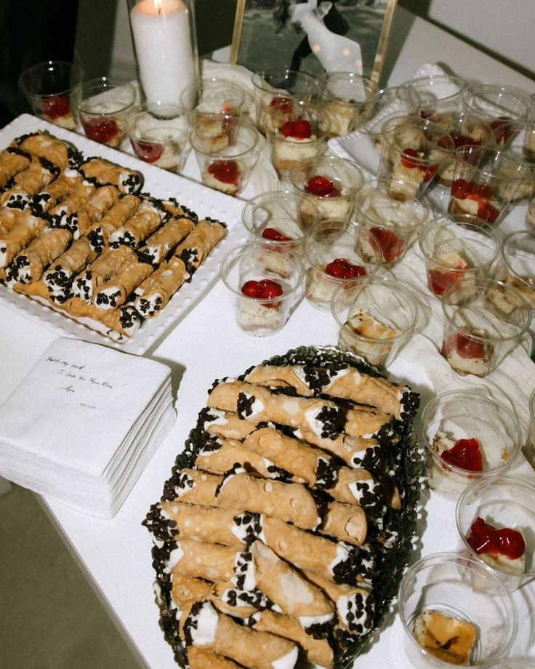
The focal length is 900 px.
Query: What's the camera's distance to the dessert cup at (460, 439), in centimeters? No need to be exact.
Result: ~87 cm
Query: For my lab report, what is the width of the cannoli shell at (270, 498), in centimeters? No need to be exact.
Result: ~3 cm
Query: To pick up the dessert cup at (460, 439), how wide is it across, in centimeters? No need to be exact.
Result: ~10 cm
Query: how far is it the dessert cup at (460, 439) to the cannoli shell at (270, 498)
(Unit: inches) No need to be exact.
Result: ~8 in
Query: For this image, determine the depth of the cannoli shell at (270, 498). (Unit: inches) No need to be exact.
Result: ~31 in
